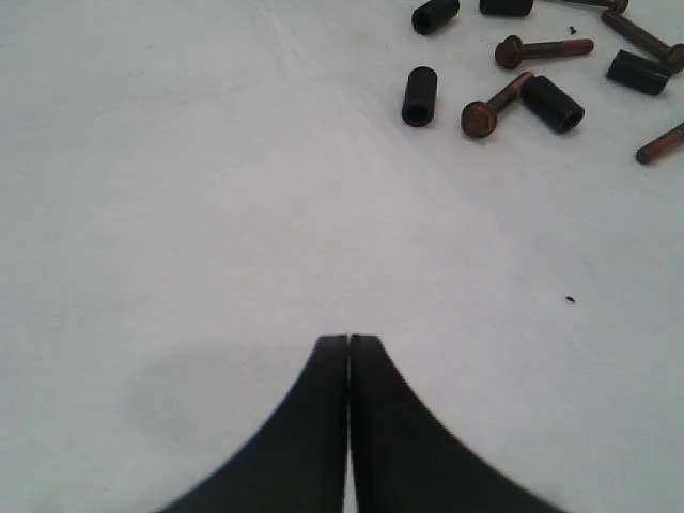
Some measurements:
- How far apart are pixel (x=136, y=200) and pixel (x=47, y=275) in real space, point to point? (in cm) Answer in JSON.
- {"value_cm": 4.5}
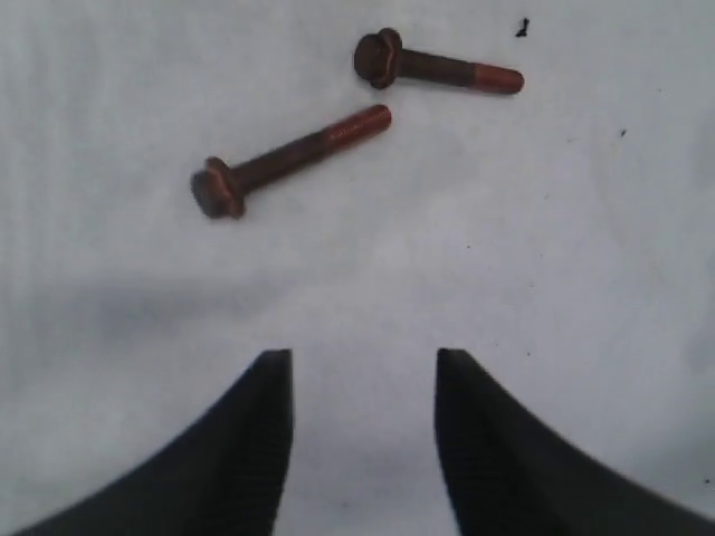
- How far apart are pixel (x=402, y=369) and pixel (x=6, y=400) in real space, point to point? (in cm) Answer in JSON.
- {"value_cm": 12.7}
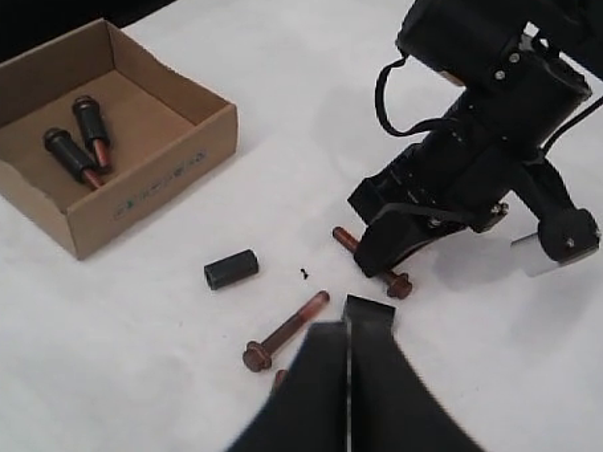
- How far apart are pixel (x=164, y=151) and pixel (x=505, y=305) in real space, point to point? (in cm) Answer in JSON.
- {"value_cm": 25.8}
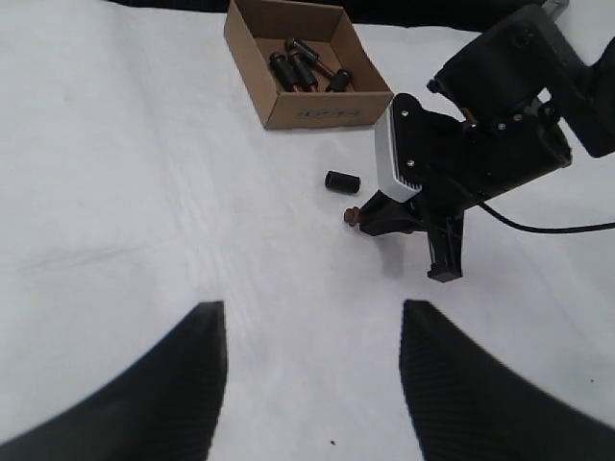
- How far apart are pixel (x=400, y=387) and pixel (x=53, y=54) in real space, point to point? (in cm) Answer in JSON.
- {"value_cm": 43.4}
